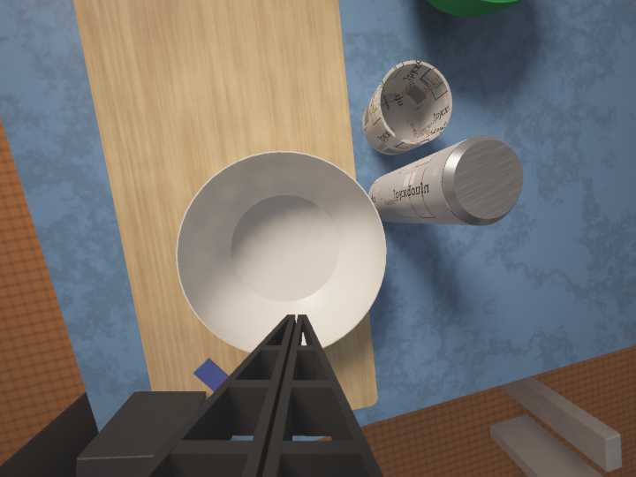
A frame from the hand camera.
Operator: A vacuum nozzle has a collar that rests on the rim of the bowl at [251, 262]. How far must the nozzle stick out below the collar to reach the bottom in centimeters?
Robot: 5.3
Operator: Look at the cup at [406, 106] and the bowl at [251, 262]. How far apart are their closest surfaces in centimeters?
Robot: 5.5
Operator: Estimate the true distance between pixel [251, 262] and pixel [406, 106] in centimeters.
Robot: 23.7
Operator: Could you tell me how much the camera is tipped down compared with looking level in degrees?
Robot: 81
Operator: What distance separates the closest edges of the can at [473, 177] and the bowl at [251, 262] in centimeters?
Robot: 1.4
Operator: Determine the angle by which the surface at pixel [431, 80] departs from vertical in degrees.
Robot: 2
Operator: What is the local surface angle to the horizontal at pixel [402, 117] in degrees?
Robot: 0
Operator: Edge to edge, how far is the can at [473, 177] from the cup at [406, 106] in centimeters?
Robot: 1.8
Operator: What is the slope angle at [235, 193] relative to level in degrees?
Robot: 52
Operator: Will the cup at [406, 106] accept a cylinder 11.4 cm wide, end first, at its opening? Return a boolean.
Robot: False
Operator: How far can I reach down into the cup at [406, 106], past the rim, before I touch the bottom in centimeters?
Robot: 4.5
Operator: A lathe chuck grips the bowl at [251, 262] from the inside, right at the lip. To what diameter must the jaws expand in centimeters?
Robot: 17.2
